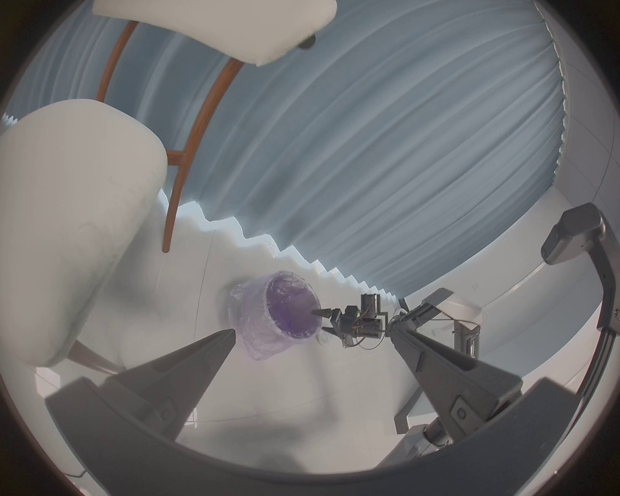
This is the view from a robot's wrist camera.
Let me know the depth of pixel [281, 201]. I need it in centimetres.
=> 65.5 centimetres.
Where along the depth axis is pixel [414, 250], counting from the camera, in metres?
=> 1.178 metres.
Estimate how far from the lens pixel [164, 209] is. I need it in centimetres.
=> 55.6 centimetres.
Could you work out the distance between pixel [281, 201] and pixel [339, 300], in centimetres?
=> 79.5 centimetres.
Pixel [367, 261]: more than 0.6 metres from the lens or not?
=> Yes.
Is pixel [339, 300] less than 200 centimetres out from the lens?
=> Yes.
